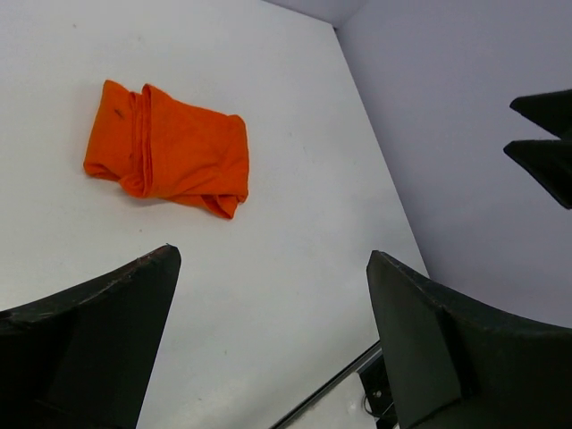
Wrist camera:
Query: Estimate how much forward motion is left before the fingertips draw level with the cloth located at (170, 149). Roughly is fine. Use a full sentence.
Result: Ignoring sideways offset, the cloth is ahead of the fingertips along the approach axis by 9 inches.
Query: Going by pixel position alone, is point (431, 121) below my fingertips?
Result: No.
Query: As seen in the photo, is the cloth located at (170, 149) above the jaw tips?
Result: Yes.
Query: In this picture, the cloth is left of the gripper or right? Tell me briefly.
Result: The cloth lies to the gripper's left.
